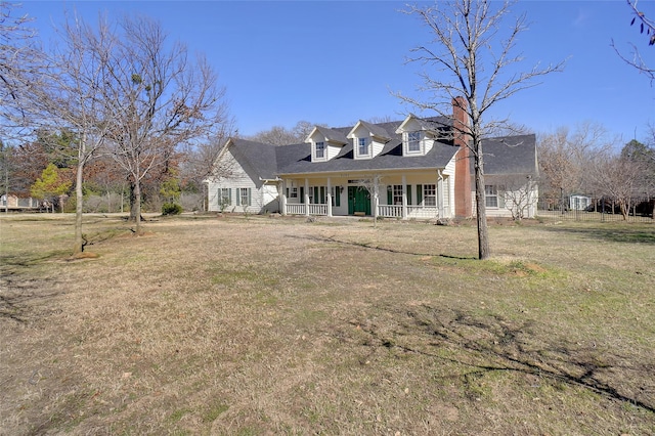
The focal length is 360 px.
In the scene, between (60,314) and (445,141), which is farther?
(445,141)

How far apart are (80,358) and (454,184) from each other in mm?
22777

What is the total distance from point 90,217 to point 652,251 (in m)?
33.3

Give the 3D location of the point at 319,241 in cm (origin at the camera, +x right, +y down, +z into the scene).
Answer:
(-28, 83, 1311)

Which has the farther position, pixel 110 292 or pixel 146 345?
pixel 110 292

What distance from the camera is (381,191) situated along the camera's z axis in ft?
81.6

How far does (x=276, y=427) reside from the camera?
2.79m

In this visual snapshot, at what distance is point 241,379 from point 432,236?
39.4 feet

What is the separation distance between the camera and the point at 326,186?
27266 millimetres

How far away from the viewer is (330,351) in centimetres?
407

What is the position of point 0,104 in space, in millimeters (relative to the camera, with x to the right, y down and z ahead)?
(-4125, -1426, 4594)

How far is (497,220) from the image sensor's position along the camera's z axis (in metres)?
21.5

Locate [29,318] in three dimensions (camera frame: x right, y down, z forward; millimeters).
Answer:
(-4349, 1469, 5309)

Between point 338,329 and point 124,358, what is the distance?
2.48 meters

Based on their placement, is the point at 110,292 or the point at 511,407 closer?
the point at 511,407

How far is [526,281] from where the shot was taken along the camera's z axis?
7.01m

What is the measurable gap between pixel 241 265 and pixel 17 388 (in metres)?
5.44

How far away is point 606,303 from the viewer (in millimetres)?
5707

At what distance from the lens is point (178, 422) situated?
2877 millimetres

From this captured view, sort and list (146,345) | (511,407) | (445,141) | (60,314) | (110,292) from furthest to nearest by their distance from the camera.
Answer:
(445,141) → (110,292) → (60,314) → (146,345) → (511,407)

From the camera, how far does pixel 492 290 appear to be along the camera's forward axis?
650 cm

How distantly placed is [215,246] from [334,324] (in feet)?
26.6

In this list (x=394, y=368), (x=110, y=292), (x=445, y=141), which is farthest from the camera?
(x=445, y=141)
